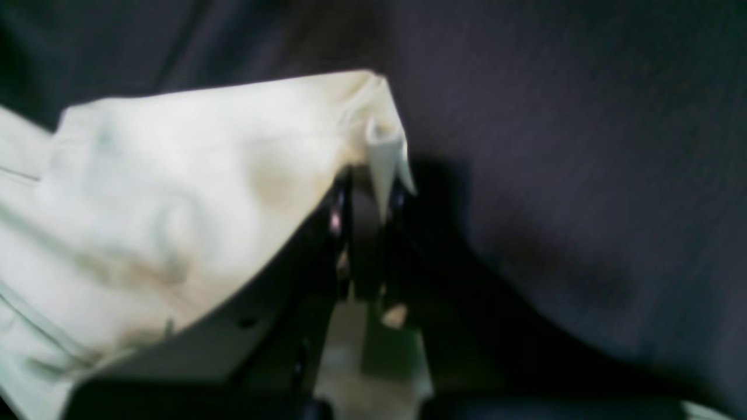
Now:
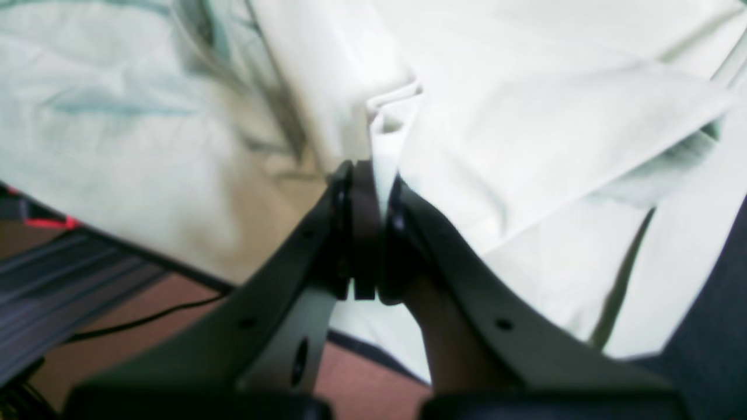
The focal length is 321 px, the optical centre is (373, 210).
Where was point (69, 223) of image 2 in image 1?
out of view
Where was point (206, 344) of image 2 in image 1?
on the gripper
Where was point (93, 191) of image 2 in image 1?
out of view
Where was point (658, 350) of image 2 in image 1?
out of view
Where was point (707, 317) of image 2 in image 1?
out of view
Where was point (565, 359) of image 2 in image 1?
on the gripper
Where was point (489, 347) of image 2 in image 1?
on the gripper
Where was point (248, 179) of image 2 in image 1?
out of view
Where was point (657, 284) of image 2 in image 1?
out of view
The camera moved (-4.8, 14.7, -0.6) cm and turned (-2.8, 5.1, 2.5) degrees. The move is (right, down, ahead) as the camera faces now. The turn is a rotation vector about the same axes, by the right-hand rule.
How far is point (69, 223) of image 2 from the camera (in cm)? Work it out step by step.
Same point in image 1: out of view, so can't triangulate
Estimated depth ≈ 18.7 cm
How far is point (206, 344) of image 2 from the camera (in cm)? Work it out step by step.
Same point in image 1: it moves with the camera, so can't triangulate
Estimated depth ≈ 5.3 cm
